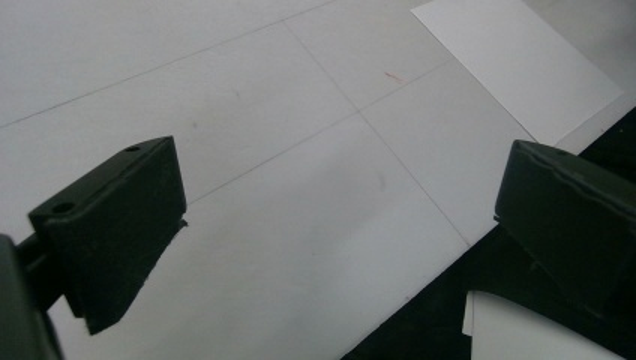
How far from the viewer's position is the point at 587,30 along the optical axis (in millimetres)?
280

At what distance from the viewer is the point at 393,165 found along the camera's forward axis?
0.656 ft

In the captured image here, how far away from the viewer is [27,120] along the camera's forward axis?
0.177 m

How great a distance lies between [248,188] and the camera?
18.0 centimetres

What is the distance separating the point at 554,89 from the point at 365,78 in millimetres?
150

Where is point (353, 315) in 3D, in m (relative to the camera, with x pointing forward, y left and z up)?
(0.161, -0.018, -0.068)

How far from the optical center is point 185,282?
156 millimetres

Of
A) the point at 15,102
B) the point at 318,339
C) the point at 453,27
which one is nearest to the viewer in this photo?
the point at 318,339

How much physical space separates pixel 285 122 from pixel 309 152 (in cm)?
2.5

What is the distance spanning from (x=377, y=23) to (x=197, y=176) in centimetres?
17.8

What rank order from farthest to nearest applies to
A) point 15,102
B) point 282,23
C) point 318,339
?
point 282,23
point 15,102
point 318,339

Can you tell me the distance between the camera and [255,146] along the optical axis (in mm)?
192

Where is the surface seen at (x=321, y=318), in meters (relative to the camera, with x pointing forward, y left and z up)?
(0.159, -0.003, -0.068)

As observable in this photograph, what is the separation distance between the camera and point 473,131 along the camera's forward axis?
0.722 ft

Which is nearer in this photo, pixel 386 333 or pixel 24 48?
pixel 386 333

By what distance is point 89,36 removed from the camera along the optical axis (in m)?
0.206

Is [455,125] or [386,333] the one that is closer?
[386,333]

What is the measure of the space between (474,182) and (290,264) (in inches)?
4.97

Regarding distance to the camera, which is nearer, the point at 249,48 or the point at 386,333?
the point at 386,333

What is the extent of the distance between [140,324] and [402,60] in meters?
0.228

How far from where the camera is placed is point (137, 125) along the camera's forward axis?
0.186 meters

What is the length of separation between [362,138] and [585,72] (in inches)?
8.05

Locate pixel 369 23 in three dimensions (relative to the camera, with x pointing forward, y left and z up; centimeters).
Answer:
(24.8, -4.1, 12.0)
